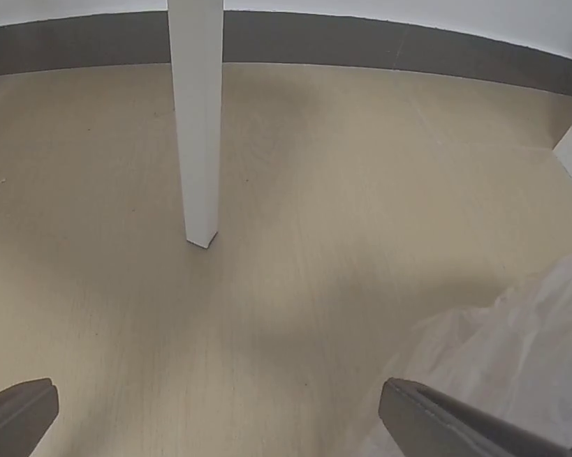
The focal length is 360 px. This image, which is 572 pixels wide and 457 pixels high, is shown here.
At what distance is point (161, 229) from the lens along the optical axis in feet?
1.210

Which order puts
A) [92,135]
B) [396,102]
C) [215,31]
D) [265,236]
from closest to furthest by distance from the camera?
[215,31] < [265,236] < [92,135] < [396,102]

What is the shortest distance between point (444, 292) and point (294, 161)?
237 mm

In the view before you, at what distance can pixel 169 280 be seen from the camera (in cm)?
33.8

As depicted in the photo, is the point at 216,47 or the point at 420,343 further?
the point at 420,343

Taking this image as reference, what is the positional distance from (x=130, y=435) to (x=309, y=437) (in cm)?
14.6

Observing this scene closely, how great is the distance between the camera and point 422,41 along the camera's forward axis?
1.993ft

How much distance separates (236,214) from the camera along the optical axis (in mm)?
398

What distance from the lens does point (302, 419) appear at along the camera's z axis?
0.289 metres

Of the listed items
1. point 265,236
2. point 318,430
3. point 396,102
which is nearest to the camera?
point 318,430

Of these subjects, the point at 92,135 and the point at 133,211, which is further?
the point at 92,135

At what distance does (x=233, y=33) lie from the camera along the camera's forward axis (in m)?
0.543

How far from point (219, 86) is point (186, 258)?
0.186 metres

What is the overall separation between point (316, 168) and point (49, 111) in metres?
0.399

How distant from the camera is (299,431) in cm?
28.3

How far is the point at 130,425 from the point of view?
256 millimetres

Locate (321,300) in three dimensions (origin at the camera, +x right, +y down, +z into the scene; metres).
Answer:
(0.036, 0.070, 0.357)

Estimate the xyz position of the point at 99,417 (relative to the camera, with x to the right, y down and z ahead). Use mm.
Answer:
(-147, 160, 253)

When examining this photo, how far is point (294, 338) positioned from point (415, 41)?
1.859 ft

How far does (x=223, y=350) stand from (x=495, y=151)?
1.719 ft

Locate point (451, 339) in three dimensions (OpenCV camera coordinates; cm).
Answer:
(16.9, 11.1, 35.2)

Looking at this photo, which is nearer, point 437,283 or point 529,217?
point 437,283

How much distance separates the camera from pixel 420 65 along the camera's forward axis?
649 millimetres
